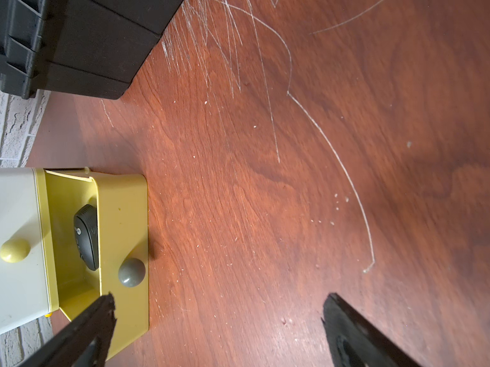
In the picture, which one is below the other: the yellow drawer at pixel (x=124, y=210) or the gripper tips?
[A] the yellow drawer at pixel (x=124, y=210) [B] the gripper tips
B
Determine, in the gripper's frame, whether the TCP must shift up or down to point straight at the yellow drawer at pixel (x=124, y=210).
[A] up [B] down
B
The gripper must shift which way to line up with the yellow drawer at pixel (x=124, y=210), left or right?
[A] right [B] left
B
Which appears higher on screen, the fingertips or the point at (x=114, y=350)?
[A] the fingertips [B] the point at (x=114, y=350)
A
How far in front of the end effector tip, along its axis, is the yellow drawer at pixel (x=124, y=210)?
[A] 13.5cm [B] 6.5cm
A
